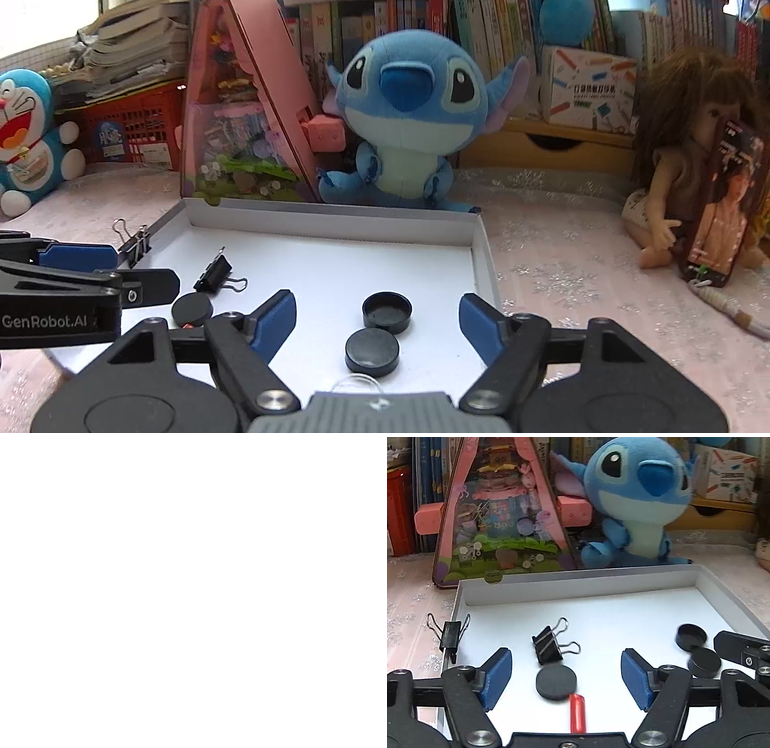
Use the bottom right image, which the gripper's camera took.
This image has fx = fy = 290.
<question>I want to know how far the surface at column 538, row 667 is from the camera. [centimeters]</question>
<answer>Approximately 24.5 cm.</answer>
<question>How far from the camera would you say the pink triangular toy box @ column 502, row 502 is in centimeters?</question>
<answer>Approximately 31.8 cm.</answer>
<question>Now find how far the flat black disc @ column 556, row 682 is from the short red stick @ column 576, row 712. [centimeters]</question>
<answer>Approximately 3.4 cm.</answer>
